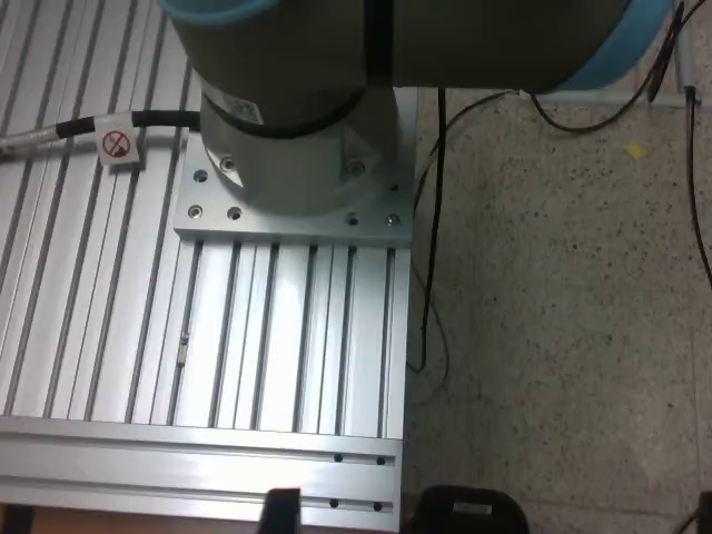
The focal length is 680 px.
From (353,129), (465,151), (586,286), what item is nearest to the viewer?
(353,129)

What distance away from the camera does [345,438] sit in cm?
44.5

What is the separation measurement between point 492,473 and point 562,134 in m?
0.67

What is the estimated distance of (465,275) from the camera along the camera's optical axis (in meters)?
1.26

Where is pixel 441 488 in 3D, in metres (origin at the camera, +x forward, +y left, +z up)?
(0.763, -0.096, -0.246)

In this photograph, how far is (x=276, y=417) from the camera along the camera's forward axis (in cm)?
45.7

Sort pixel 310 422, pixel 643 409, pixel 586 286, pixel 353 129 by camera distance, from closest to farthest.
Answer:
pixel 353 129 → pixel 310 422 → pixel 643 409 → pixel 586 286

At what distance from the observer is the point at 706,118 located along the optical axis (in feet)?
4.42

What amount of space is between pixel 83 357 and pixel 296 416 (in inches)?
6.04

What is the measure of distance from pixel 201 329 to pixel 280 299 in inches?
2.30

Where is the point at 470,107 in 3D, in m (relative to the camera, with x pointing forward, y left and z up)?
(1.377, -0.232, 0.327)

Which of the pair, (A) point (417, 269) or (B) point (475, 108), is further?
(B) point (475, 108)

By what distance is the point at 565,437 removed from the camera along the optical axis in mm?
1156

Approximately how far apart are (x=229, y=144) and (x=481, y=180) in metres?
0.96

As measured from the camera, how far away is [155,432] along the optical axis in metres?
0.45

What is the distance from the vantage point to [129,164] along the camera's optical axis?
1.703 ft

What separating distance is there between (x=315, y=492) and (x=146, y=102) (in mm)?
323

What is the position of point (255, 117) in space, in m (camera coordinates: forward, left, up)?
(0.370, 0.054, 0.082)

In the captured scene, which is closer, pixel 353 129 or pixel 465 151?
pixel 353 129

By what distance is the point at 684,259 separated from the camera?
125.7 centimetres

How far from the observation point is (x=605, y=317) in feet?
4.01

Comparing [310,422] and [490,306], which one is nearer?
[310,422]

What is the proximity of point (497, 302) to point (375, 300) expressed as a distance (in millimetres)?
796
